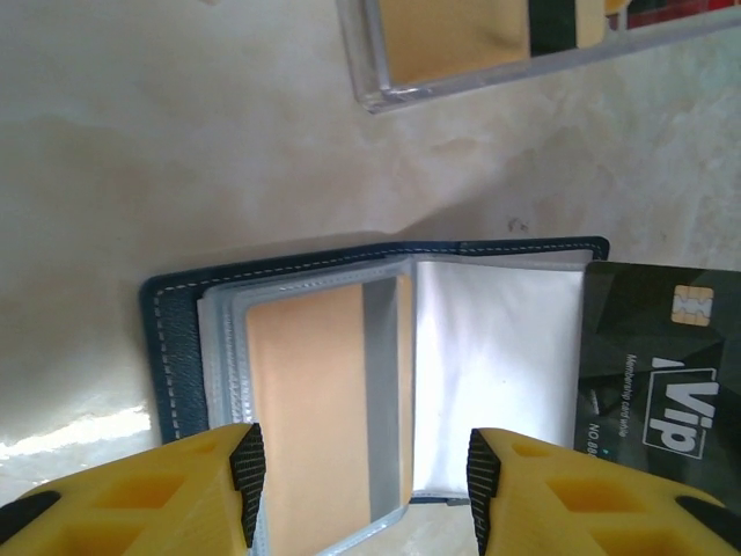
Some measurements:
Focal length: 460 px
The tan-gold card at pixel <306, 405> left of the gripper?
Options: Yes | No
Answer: Yes
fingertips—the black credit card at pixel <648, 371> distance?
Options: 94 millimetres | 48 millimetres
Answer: 94 millimetres
